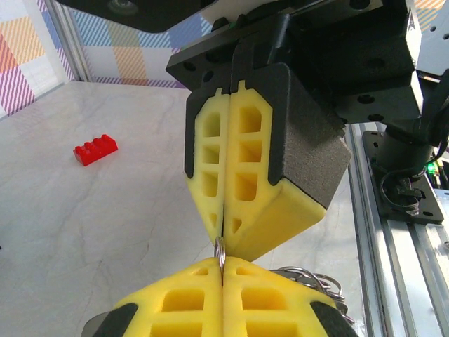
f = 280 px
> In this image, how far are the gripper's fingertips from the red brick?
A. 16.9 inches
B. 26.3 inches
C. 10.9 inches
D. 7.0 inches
A
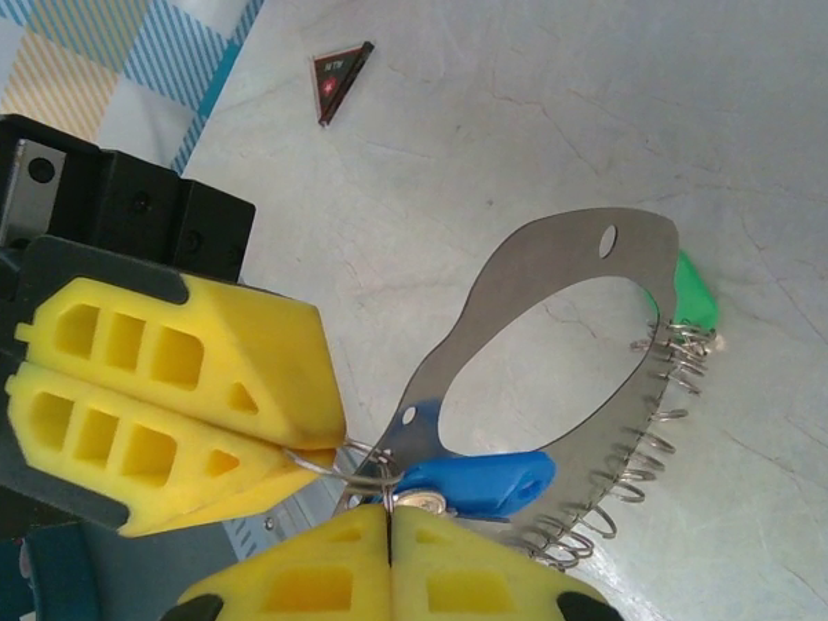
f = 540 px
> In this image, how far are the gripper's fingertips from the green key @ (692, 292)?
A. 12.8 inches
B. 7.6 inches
B
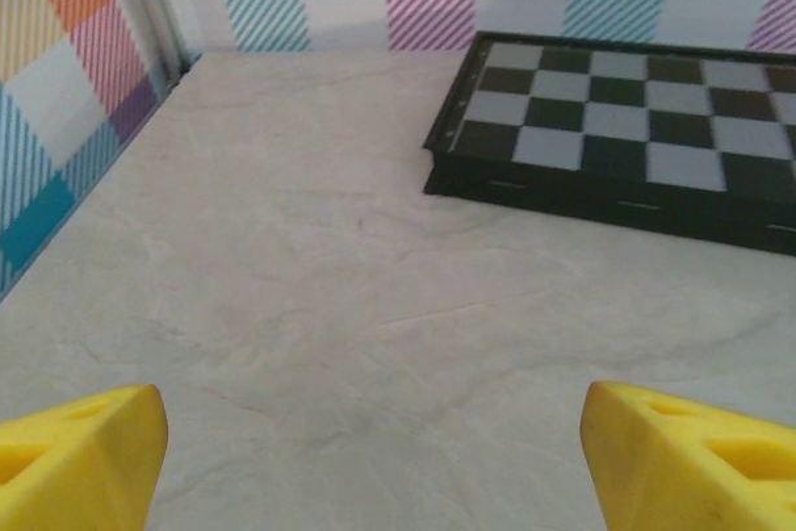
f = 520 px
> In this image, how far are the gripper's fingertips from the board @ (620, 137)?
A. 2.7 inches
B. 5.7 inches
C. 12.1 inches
C
